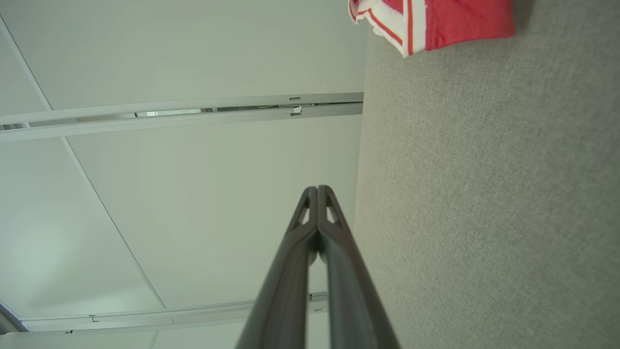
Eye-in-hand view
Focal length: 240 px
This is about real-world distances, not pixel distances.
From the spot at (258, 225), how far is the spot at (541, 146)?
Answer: It comes to 0.968 m.
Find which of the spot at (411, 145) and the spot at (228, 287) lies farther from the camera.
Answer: The spot at (228, 287) is further away.
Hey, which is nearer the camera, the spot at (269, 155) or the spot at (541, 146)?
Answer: Looks like the spot at (541, 146).
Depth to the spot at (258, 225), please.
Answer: 1.002 m from the camera.
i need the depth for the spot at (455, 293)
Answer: About 0.205 m.
